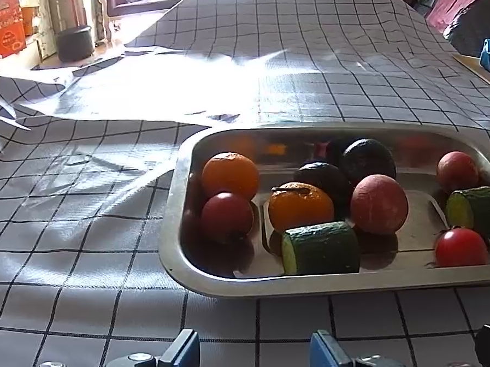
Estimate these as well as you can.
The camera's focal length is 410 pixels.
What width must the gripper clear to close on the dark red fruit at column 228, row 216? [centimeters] I'd put it at 3.3 centimeters.
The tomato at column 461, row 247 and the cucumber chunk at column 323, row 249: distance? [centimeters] 8.7 centimeters or so.
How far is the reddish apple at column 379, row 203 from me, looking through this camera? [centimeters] Roughly 24.8 centimeters.
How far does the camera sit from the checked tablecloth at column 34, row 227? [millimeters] It's 281 millimeters away.
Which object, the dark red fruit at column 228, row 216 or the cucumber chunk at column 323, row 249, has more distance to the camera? The dark red fruit, by depth.
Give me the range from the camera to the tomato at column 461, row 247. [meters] Roughly 0.220 meters from the viewpoint.
